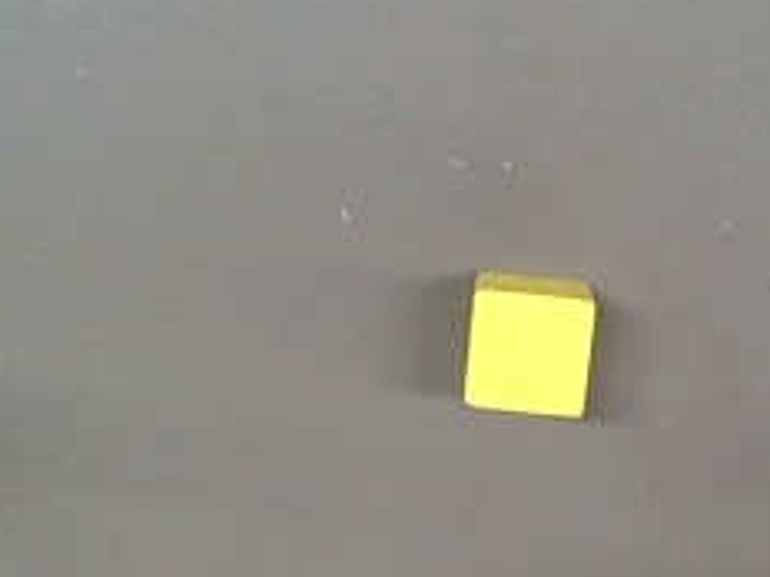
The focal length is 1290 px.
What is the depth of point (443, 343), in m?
0.577
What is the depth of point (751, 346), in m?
0.574
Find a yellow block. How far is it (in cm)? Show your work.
Pixel: (529, 336)
Edge pixels: (523, 413), (537, 278)
Apparent span = sqrt((537 - 523)^2 + (413 - 278)^2) = 136 px
Real span ≈ 5.7 cm
Distance from the camera = focal length * real span / apparent span = 1290 * 5.7 / 136 = 54.1 cm
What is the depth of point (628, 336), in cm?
57.4
